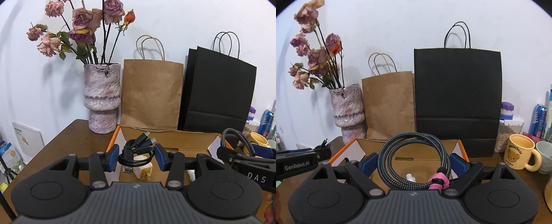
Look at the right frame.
Looking at this photo, what's the depth of the spot at (444,170), in mm? -> 119mm
Estimate depth: the spot at (344,132). Answer in mm. -> 456mm
Which is at less depth: the spot at (436,103) or the spot at (344,41)? -> the spot at (436,103)
The spot at (501,120): more than 500mm from the lens or not? -> no
What's the distance from my viewpoint to the spot at (510,56), in mm? -> 331mm
the depth at the spot at (416,75), in mm? -> 336mm
